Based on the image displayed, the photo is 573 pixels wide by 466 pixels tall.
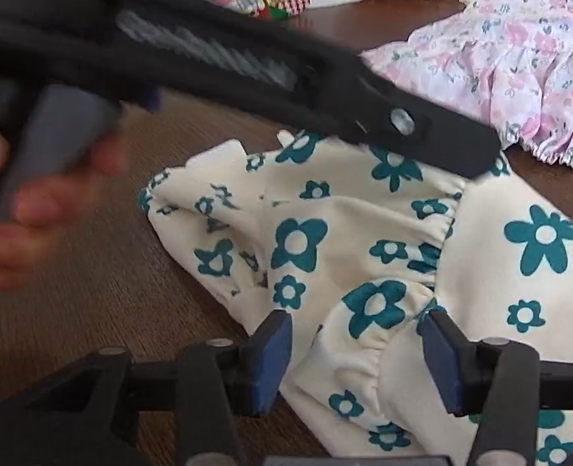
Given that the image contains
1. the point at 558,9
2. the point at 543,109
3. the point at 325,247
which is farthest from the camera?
the point at 558,9

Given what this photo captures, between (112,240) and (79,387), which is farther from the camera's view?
(112,240)

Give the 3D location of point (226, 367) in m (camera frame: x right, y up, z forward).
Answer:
(-0.012, -0.027, 0.096)

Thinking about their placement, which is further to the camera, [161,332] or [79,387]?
[161,332]

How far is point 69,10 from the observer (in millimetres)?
80

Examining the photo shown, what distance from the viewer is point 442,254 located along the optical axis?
183 mm

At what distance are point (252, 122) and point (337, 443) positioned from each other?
11.04 inches

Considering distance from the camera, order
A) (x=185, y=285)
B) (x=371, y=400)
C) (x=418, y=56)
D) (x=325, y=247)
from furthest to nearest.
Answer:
(x=418, y=56) → (x=185, y=285) → (x=325, y=247) → (x=371, y=400)

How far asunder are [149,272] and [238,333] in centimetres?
7.1

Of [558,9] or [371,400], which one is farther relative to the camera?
[558,9]

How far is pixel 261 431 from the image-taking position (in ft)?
0.56

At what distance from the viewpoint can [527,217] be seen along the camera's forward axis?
173mm

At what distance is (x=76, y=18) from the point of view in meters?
0.08

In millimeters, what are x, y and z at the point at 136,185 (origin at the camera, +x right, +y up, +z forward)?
(-105, 32, 335)

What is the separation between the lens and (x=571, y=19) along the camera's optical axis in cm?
34.9

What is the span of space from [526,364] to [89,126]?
0.13m

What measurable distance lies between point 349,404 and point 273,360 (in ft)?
0.21

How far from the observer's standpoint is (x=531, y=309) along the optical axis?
16.1 centimetres

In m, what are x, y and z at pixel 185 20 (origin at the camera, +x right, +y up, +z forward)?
(-0.020, 0.039, 0.086)

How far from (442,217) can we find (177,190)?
144mm

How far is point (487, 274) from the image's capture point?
0.17 metres

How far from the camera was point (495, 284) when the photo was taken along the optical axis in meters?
0.17

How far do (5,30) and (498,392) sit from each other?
11.2 cm
